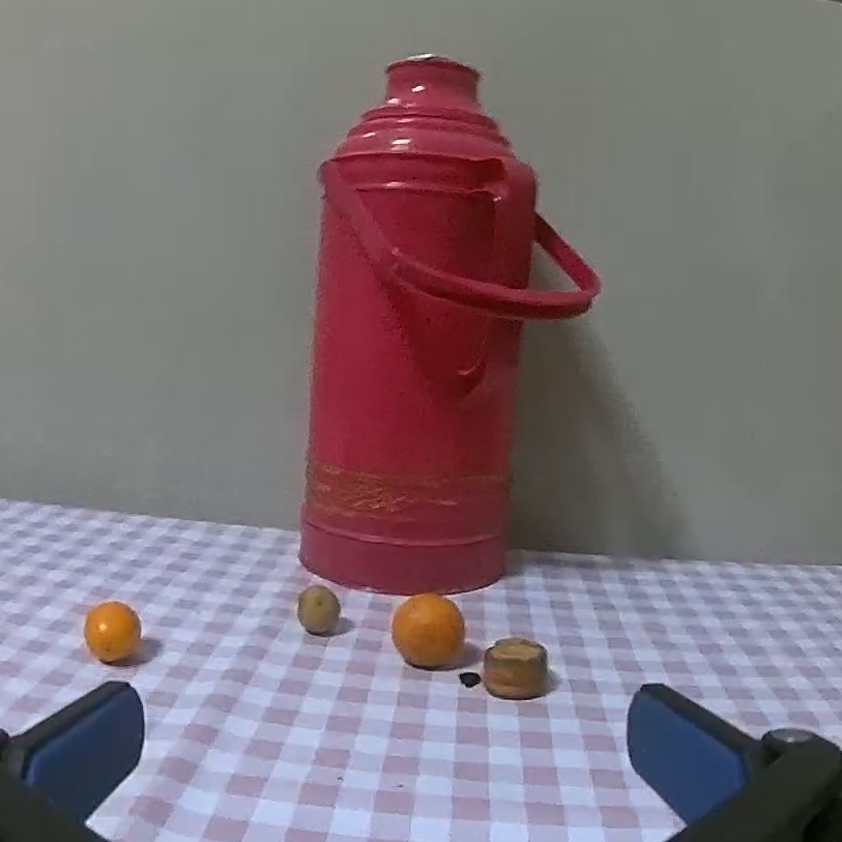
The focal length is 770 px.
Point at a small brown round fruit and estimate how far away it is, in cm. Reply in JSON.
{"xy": [514, 666], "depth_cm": 37.6}
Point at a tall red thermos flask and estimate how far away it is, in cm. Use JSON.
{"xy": [434, 227], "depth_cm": 46.0}
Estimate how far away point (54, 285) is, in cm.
65.2
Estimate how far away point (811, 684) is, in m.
0.395
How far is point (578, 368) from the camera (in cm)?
62.2
